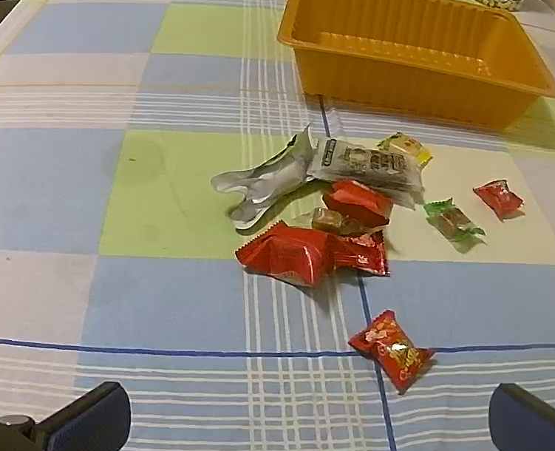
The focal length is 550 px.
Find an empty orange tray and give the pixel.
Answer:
(326, 41)

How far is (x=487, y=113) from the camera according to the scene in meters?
0.500

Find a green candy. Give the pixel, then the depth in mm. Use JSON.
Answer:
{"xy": [453, 224], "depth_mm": 390}

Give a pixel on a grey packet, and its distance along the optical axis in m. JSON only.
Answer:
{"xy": [363, 163], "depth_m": 0.414}

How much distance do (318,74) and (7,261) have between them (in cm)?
31.3

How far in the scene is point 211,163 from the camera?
1.430ft

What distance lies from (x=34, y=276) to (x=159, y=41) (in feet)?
1.126

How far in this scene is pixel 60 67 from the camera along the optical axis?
20.85 inches

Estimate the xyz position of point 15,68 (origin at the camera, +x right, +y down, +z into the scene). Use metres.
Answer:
(-0.277, -0.168, 0.523)

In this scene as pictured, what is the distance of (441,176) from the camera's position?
449mm

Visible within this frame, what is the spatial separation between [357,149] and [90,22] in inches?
15.35

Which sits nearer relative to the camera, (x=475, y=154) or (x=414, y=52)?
(x=475, y=154)

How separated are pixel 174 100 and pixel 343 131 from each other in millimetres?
157

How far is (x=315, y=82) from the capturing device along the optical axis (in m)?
0.507

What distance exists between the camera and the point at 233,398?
28.9 centimetres

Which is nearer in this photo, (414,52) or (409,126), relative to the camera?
(409,126)

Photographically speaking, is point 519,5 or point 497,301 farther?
point 519,5

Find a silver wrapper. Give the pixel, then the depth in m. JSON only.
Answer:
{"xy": [263, 182], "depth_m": 0.395}

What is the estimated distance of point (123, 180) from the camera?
412 mm

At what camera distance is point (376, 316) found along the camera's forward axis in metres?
0.339

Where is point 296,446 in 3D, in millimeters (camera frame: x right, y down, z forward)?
(9, 115, 272)
